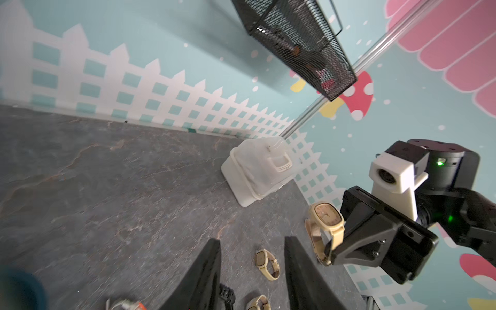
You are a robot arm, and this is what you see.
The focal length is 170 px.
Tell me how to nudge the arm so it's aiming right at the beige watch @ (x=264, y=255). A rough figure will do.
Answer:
3 cm to the right; 31 cm down
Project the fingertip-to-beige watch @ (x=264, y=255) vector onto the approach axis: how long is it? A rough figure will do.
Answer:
About 20 cm
